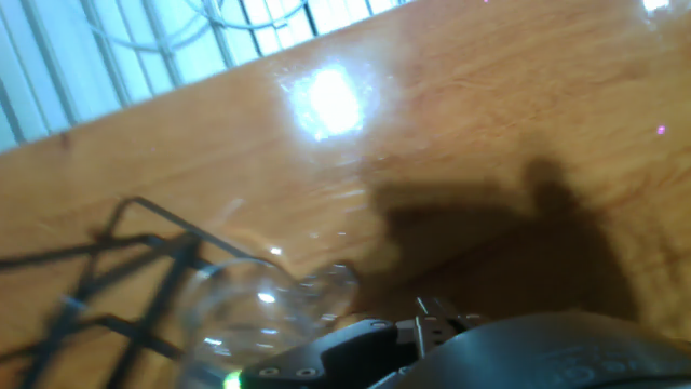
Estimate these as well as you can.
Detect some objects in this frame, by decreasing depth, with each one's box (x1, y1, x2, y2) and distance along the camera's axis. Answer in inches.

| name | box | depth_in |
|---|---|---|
| clear glass mug | [177, 258, 357, 389] | 15.7 |
| black wire rack | [0, 197, 248, 389] | 15.5 |

